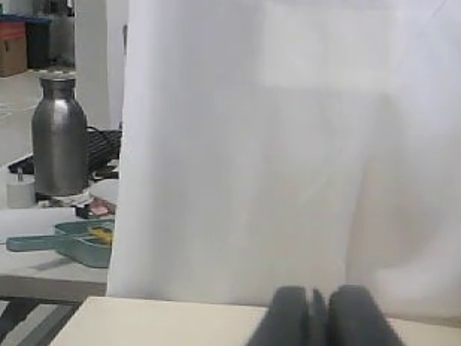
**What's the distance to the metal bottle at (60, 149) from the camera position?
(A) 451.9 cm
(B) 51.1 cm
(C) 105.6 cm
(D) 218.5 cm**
C

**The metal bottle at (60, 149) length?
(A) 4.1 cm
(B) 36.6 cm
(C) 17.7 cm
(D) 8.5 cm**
C

